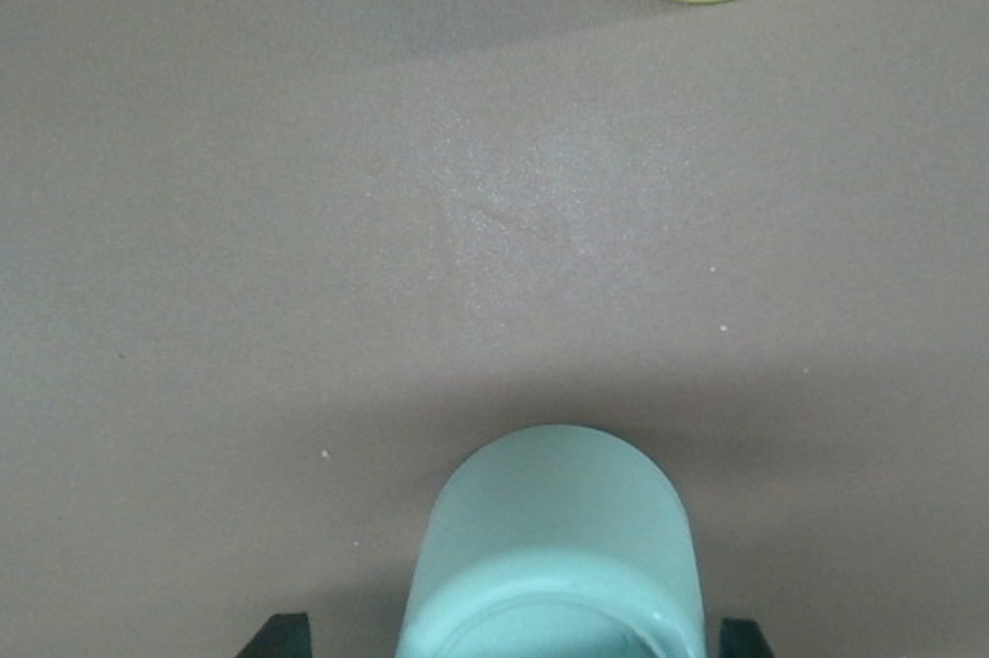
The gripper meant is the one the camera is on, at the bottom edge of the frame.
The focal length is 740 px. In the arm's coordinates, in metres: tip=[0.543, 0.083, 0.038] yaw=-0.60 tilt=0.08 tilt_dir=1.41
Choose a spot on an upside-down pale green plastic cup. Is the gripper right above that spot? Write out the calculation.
Upside-down pale green plastic cup: pixel (549, 649)
Spot straight below the gripper: (522, 641)
Offset right in the image ≈ 0.009 m
Offset up in the image ≈ 0.016 m
Image right, in the arm's axes = (cos(yaw), sin(yaw)) = (cos(-0.60), sin(-0.60)) = (0.825, -0.565)
Image up, in the arm's axes = (-sin(yaw), cos(yaw)) = (0.565, 0.825)
Move = offset right · image right + offset up · image up = 0.009 · (0.825, -0.565) + 0.016 · (0.565, 0.825) = (0.016, 0.008) m
New position = tip + move = (0.543, 0.083) + (0.016, 0.008) = (0.559, 0.091) m
Length of the move = √(0.016² + 0.008²) = 0.018 m
Lined up (within 0.02 m)? 0.018 < 0.02, so yes
